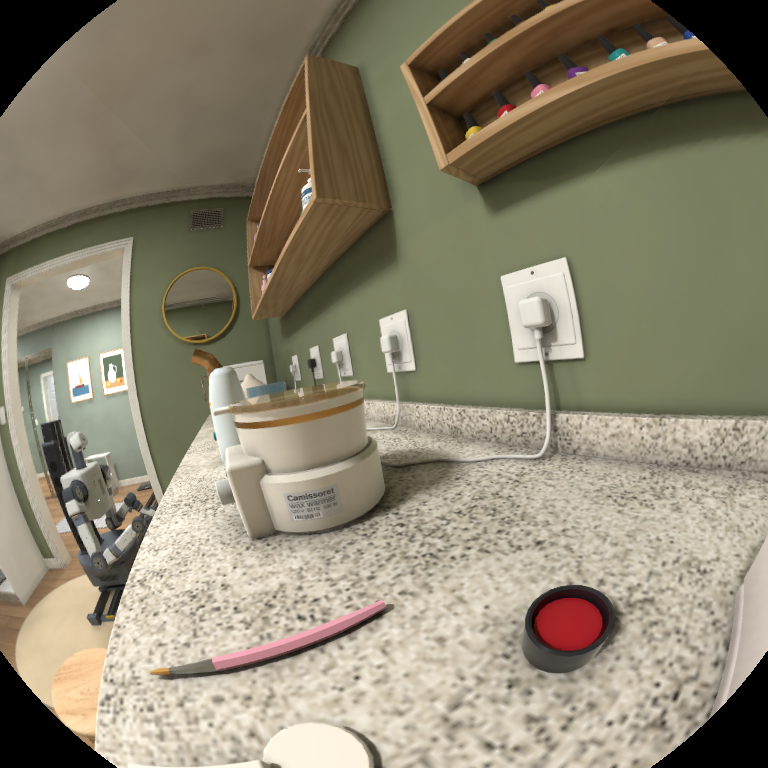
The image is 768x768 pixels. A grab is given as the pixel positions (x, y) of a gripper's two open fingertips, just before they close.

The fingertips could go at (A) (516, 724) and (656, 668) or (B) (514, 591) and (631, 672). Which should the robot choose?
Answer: B

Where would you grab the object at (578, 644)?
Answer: [[506, 619], [624, 644]]

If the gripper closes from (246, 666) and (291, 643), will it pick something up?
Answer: No

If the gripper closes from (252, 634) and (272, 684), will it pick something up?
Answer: Yes

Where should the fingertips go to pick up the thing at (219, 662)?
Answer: [[262, 637], [276, 675]]

